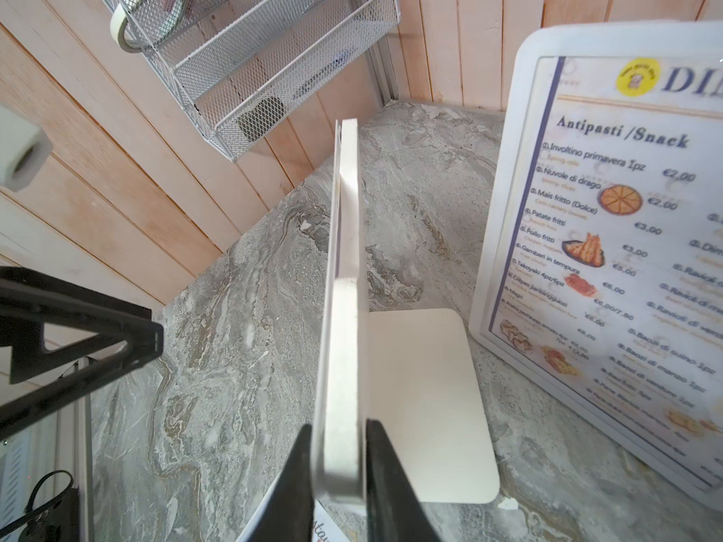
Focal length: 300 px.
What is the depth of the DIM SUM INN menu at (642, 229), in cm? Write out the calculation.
Actual size ≈ 20.9 cm
Opposite edges: (642, 58), (642, 446)
Apparent size = 446 − 58 = 388 px
Depth = focal length × actual size / apparent size = 300 × 20.9 / 388 = 16.2 cm
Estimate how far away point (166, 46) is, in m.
0.379
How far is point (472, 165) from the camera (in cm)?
41.3
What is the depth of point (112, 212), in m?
0.454
